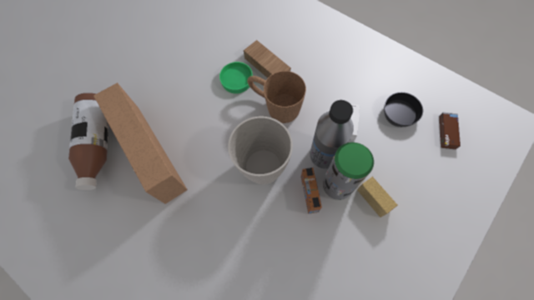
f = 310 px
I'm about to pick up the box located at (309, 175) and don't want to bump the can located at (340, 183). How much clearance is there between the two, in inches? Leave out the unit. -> 0.6
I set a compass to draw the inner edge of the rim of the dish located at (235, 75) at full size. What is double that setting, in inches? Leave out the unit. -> 2.4
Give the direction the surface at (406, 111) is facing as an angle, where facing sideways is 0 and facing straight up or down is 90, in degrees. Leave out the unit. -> 90
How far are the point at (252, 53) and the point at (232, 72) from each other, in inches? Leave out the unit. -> 2.2
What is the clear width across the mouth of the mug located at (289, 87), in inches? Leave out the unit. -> 2.8
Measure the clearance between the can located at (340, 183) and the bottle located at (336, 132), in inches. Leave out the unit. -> 0.3
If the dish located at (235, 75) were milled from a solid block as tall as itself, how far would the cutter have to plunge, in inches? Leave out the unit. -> 0.5
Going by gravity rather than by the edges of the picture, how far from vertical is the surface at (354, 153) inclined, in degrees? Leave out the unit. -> 90
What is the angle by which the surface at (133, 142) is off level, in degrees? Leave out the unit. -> 0
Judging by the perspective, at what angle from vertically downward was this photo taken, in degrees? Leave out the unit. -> 22
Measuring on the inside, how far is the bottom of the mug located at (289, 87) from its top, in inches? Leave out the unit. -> 2.6
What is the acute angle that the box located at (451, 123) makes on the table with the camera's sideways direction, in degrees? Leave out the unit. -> 82
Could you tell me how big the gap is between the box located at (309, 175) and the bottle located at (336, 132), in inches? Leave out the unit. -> 0.8
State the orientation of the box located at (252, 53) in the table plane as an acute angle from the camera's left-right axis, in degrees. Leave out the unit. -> 46
